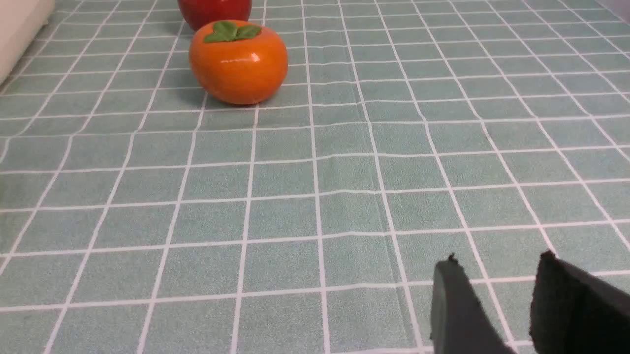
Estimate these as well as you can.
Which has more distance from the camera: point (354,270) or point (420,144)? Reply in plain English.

Point (420,144) is the farther one.

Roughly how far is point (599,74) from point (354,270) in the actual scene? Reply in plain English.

329 mm or so.

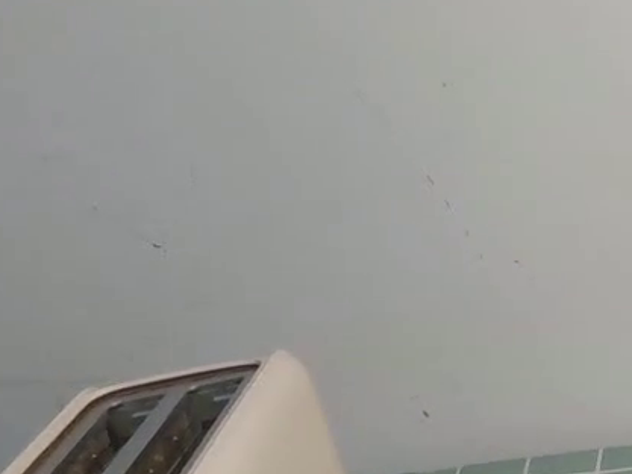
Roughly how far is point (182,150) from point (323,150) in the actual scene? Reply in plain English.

94 mm or so.

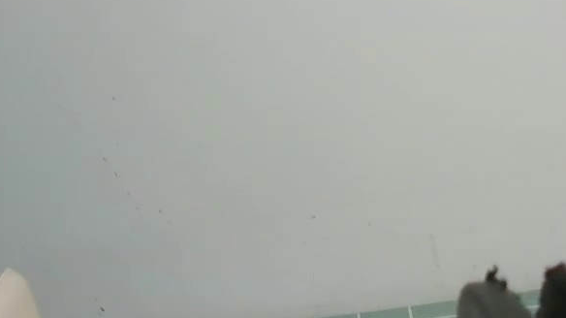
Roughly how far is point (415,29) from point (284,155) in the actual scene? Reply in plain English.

165 mm or so.

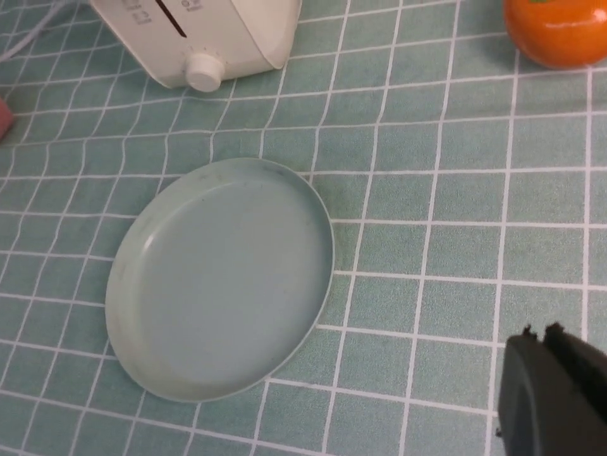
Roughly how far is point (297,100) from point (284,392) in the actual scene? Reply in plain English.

251 mm or so.

